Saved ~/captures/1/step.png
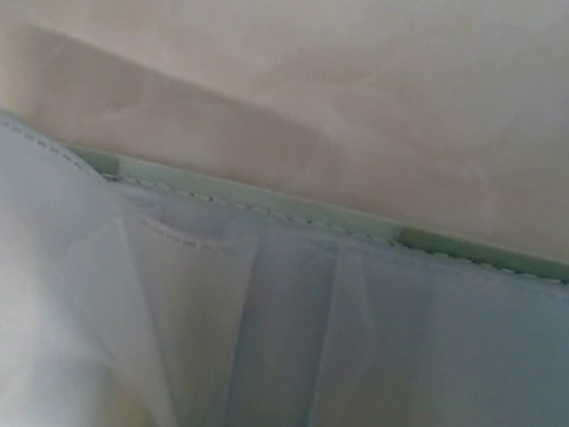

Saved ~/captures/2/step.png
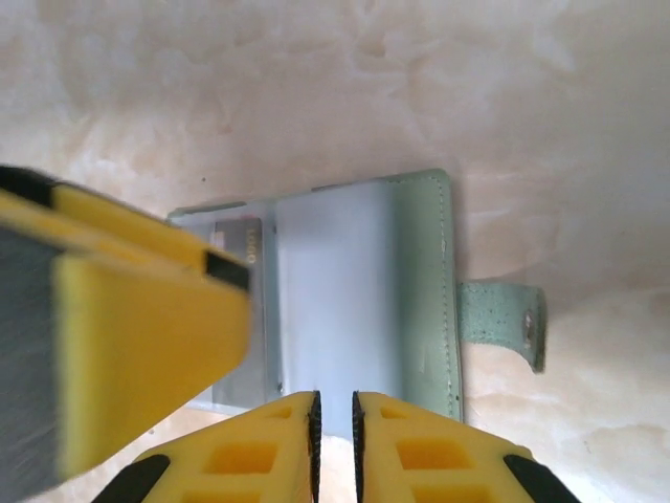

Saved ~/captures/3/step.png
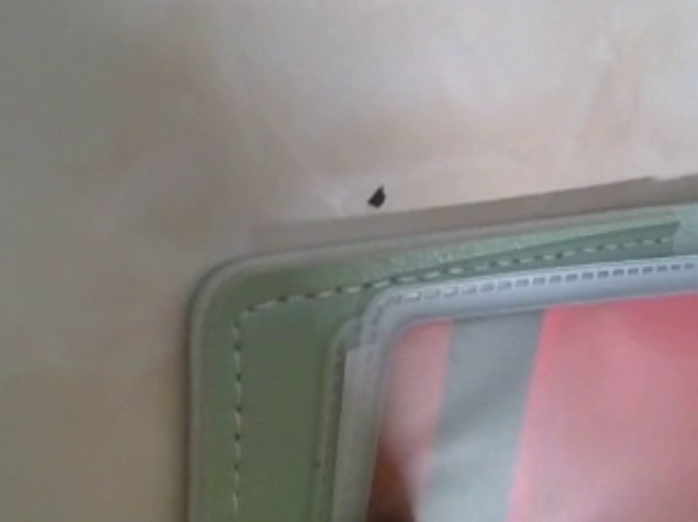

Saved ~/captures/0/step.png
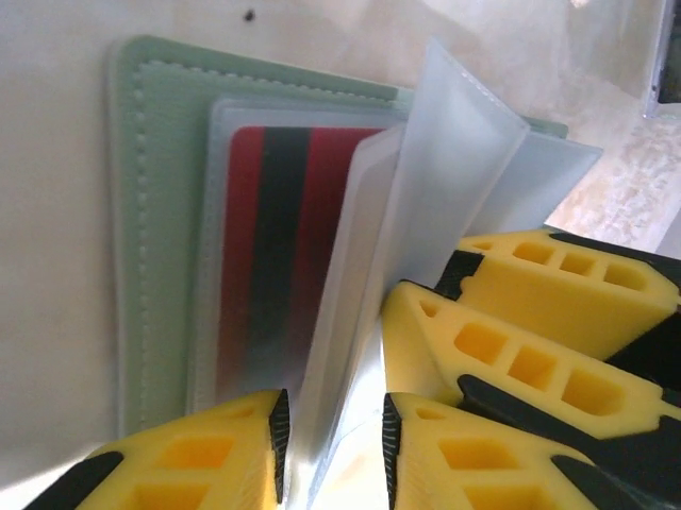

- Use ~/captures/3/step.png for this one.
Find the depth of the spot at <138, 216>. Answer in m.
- It's roughly 0.07 m from the lens.
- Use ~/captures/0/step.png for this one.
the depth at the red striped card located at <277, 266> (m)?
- 0.09 m from the camera.
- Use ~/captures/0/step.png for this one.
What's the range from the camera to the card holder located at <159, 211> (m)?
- 0.07 m from the camera.
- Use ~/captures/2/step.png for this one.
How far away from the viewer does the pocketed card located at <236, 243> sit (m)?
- Roughly 0.20 m.
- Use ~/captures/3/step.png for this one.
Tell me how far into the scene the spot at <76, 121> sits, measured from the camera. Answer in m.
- The depth is 0.06 m.
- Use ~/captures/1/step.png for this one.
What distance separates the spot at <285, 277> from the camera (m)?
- Around 0.08 m.
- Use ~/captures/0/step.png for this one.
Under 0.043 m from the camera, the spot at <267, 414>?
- No
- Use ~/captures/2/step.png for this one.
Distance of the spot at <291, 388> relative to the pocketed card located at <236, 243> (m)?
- roughly 0.07 m
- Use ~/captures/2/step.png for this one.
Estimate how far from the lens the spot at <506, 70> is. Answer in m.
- I'd estimate 0.14 m.
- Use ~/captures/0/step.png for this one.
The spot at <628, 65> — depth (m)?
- That's 0.19 m.
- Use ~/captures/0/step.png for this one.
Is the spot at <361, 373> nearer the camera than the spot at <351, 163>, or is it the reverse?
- The nearer one is the spot at <351, 163>.
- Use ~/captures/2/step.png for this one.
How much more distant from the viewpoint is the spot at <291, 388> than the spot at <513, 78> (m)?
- About 0.04 m.
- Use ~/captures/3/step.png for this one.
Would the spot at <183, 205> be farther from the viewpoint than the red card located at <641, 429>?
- No
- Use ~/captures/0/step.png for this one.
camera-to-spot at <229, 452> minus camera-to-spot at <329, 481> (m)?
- About -0.10 m.
